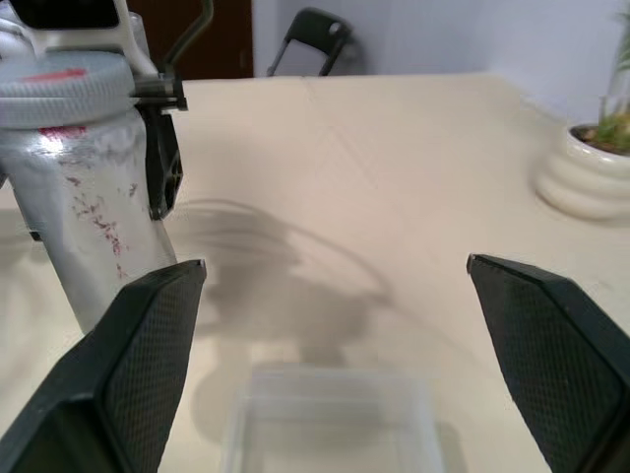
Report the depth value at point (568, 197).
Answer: Approximately 402 millimeters.
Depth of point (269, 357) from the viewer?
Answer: Approximately 262 millimeters.
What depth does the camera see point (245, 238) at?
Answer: Approximately 352 millimeters.
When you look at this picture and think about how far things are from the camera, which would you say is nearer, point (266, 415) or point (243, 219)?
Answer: Point (266, 415).
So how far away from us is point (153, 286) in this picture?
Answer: Approximately 76 millimeters.
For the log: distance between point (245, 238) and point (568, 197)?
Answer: Approximately 336 millimeters.
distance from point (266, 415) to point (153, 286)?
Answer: Approximately 184 millimeters.
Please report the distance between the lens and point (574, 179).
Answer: Approximately 393 millimeters.
